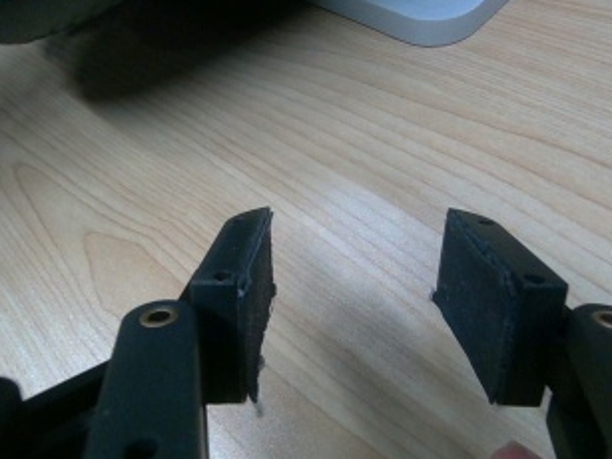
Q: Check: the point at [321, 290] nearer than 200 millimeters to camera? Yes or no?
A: Yes
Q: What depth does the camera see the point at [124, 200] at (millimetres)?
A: About 167 millimeters
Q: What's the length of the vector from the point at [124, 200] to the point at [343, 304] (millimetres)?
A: About 95 millimeters
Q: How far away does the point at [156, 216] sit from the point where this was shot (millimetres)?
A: About 160 millimeters
